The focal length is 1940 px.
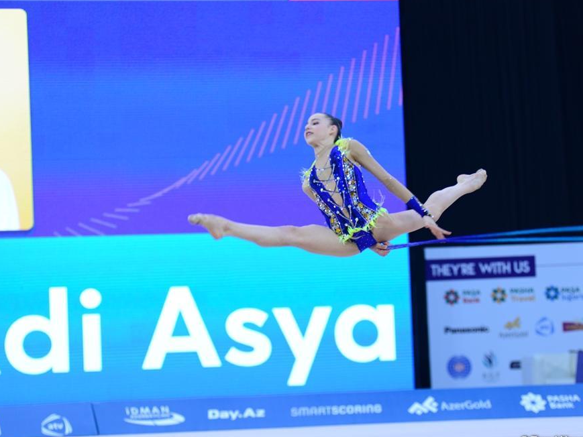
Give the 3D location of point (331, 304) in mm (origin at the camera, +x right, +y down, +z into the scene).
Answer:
(313, 669, 15102)

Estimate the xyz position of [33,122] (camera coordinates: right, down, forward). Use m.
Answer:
(-1.96, -0.73, 14.80)

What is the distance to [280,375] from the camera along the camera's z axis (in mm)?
15045

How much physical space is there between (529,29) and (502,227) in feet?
5.75

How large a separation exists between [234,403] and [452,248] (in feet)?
9.20

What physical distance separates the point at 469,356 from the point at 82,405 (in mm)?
3743

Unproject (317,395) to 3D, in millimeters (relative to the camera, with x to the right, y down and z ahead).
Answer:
(202, 1369, 14999)

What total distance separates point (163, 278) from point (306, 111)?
172 centimetres

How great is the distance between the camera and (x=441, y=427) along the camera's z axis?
14.9 meters

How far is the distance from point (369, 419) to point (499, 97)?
336 cm

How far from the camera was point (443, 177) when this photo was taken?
55.0 ft

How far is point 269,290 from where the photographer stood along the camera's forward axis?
15.0m

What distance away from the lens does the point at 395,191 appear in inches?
426

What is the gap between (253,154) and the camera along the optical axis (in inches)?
596

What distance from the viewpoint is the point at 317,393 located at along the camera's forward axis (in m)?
15.0

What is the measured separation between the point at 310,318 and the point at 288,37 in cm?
220

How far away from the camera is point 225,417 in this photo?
14972 mm

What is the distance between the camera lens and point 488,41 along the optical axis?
659 inches
